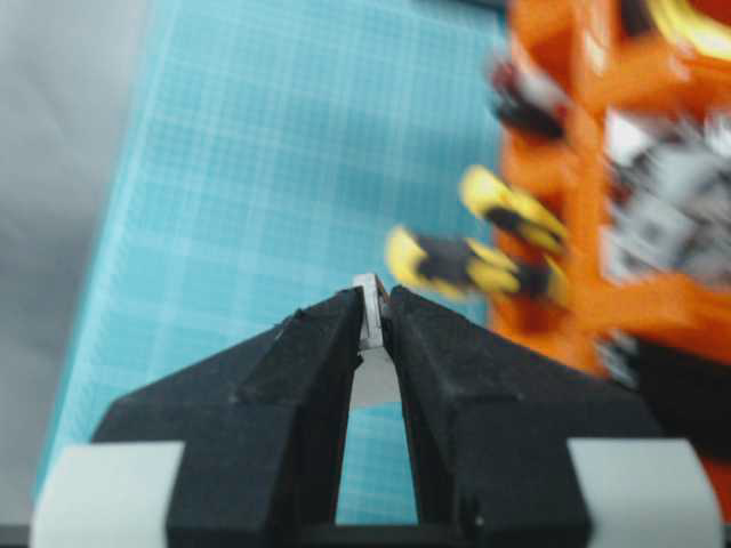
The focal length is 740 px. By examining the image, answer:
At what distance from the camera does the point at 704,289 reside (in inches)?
11.21

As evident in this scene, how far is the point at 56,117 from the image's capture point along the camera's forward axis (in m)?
0.55

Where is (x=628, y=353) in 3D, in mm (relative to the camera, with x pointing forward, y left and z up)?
(294, -107, -25)

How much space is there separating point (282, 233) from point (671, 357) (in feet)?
1.07

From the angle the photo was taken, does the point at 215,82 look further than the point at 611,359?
Yes

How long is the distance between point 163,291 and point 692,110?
35.9 centimetres

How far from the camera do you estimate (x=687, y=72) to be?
31.2cm

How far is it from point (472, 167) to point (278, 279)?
0.613ft

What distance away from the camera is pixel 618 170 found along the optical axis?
1.080 feet

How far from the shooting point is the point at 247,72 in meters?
0.58

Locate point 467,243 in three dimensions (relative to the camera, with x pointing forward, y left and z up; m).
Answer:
(0.389, -0.057, 0.024)

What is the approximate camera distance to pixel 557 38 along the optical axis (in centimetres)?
44.5

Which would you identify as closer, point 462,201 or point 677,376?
point 677,376

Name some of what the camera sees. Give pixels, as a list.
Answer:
- single bracket [368, 314]

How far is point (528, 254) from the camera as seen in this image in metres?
0.44

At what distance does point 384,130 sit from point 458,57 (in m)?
0.10

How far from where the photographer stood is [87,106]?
556 mm
